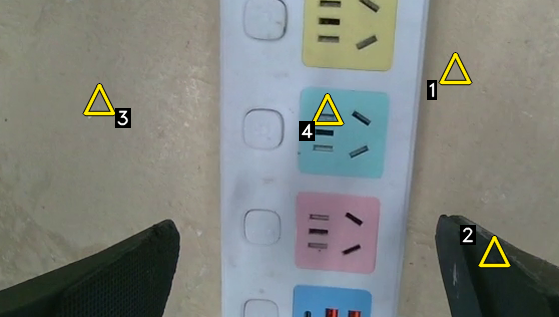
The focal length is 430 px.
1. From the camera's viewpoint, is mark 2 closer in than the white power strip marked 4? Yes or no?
Yes
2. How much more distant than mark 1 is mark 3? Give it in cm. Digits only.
3.7
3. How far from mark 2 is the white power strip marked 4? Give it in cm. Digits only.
8.5
